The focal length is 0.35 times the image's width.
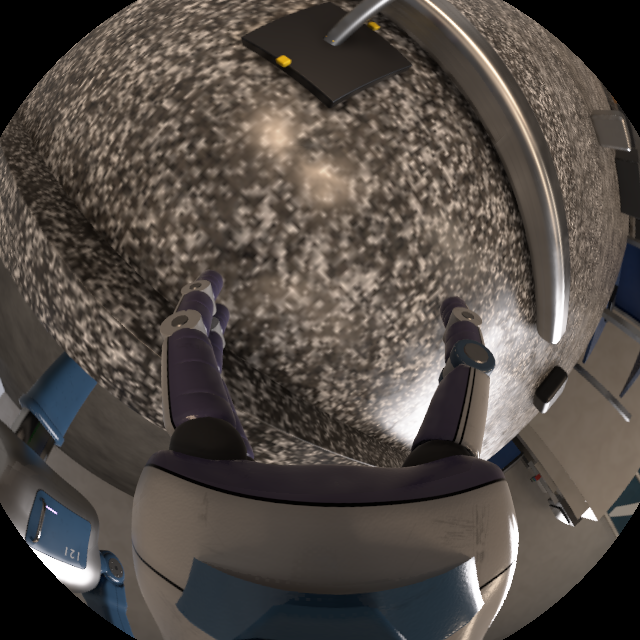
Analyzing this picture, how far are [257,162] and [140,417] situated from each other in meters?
2.11

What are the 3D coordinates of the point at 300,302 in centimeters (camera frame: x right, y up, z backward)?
(-1.7, 1.5, -18.9)

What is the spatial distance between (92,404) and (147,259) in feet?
7.90

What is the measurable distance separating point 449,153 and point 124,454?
11.000ft

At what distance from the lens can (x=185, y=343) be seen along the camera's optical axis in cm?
6.1

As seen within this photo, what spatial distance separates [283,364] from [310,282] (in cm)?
8.7

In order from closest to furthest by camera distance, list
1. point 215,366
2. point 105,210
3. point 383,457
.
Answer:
point 215,366, point 105,210, point 383,457

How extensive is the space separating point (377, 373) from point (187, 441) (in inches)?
9.05

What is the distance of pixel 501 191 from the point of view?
16.3 cm

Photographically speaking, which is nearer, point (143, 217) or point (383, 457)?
point (143, 217)

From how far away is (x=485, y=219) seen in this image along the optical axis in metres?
0.18

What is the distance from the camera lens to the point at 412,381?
0.858ft

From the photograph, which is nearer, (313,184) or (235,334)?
(313,184)

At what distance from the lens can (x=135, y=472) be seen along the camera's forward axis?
1.78 m

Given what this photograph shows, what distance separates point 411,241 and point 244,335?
17.4 cm

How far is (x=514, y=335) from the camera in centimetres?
27.3

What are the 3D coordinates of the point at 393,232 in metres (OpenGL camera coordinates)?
(0.063, 0.075, -0.173)

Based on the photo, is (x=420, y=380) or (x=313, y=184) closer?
(x=313, y=184)

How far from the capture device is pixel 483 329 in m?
0.25

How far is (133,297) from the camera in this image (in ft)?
0.43

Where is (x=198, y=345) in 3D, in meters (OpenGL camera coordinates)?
(-0.038, -0.008, -0.063)

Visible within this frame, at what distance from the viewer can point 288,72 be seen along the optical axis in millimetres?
92

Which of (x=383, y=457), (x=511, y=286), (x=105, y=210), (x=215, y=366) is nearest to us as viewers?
(x=215, y=366)
